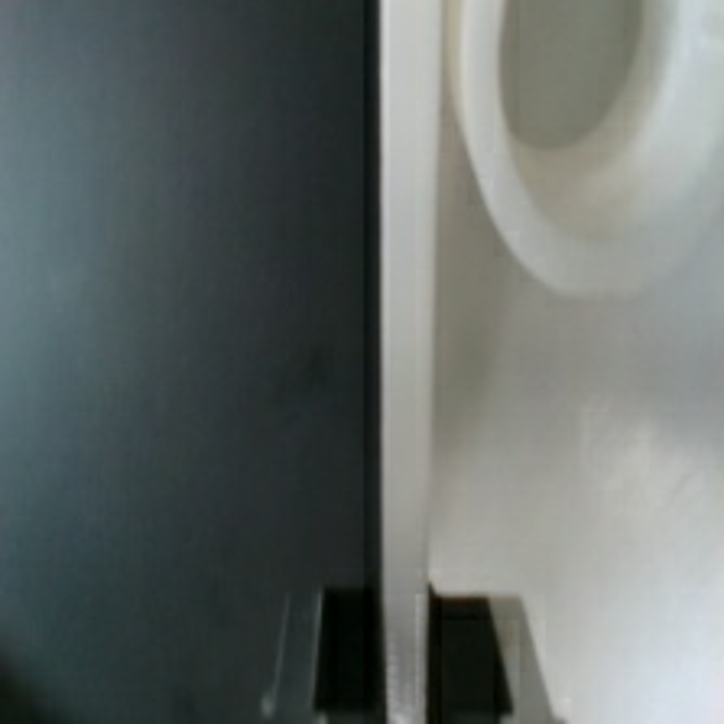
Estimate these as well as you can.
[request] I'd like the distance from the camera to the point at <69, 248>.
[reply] approximately 0.111 m
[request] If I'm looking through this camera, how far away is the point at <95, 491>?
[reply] approximately 0.124 m
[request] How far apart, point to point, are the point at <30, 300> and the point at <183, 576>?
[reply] approximately 0.049 m
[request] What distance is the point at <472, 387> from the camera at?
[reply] approximately 0.083 m
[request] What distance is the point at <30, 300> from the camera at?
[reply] approximately 0.115 m
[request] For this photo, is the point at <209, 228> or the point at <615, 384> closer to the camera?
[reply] the point at <615, 384>
